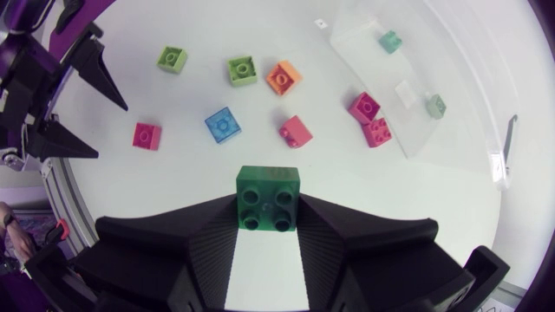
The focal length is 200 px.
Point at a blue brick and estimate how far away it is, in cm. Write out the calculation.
Position in the image: (222, 124)
Edge pixels: (211, 132), (234, 119)
Apparent size = √((234 - 211)² + (132 - 119)²) = 26 px
Real size ≈ 3.1 cm
Depth = focal length · real size / apparent size = 200 · 3.1 / 26 = 23.8 cm
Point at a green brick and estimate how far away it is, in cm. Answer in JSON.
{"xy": [269, 185], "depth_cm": 9.0}
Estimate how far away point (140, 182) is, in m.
0.23
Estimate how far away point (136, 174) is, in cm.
22.9
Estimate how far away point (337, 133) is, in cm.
24.9
